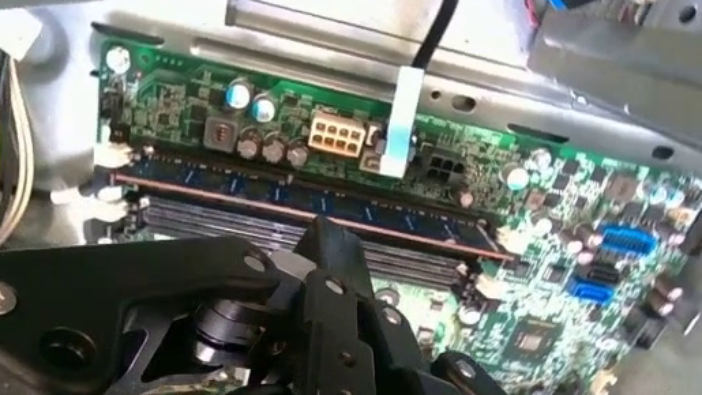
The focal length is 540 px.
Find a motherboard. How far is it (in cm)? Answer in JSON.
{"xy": [532, 255], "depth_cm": 22.5}
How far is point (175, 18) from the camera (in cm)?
18.7
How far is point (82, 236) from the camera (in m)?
0.229
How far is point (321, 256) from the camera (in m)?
0.144
